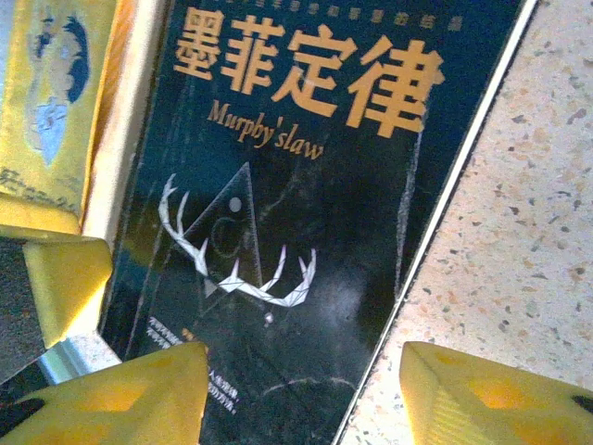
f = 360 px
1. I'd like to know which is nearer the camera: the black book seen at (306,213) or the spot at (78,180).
The black book seen at (306,213).
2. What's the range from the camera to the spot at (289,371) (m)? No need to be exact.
The spot at (289,371) sits about 0.13 meters away.
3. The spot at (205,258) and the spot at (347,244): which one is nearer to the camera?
That's the spot at (347,244).
